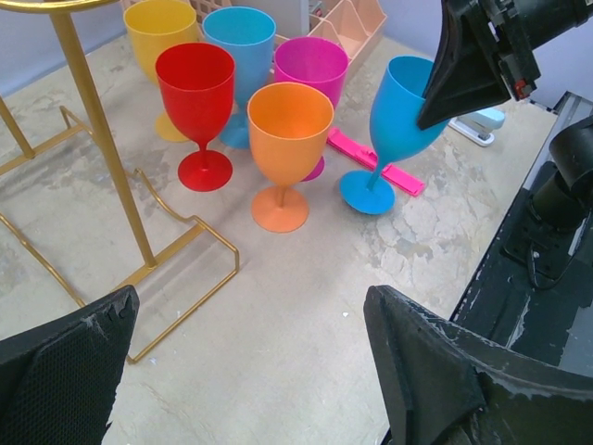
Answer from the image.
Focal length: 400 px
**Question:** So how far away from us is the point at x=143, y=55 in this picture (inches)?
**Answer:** 18.4 inches

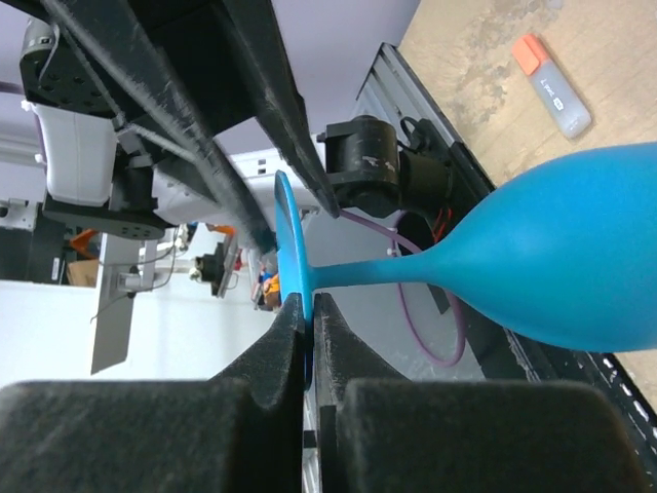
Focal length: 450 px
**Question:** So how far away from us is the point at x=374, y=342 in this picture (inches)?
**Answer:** 23.9 inches

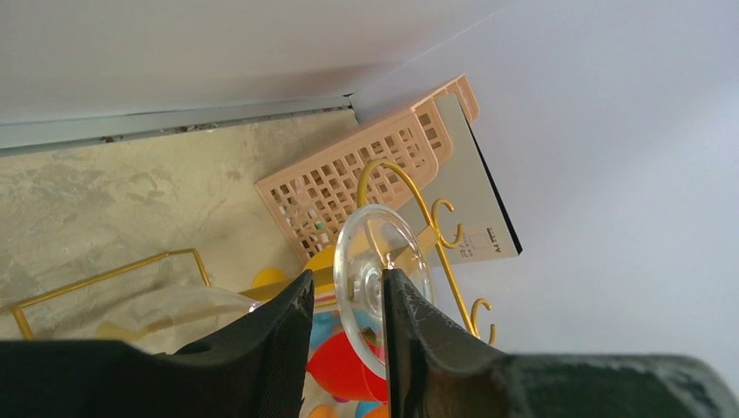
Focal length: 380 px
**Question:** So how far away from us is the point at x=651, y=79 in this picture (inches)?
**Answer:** 25.7 inches

